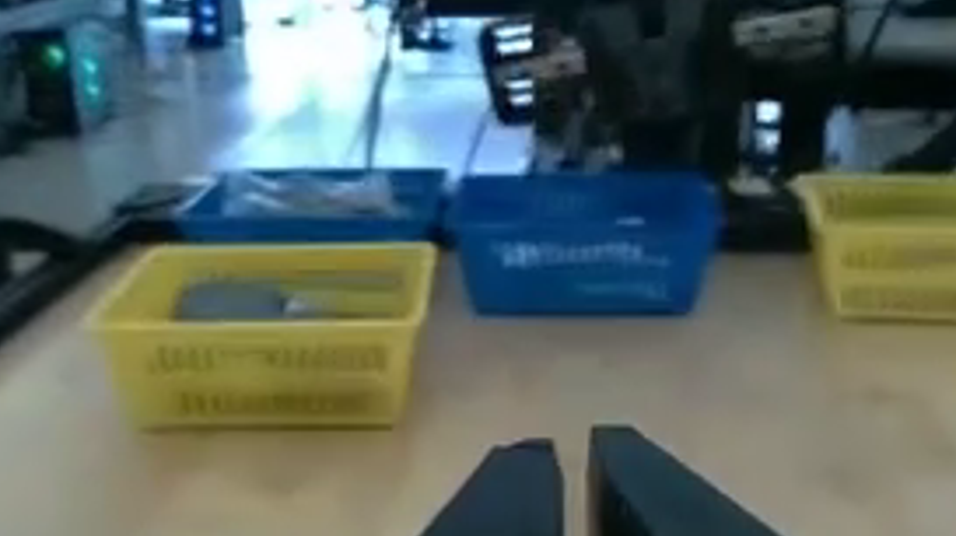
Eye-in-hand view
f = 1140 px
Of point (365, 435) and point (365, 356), point (365, 356) is higher.
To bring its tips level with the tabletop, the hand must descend 7.7 inches.
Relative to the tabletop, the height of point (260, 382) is 1.0 inches.
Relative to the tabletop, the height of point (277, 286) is 1.5 inches.
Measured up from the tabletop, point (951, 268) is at 1.3 inches.
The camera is 9.9 inches above the tabletop.
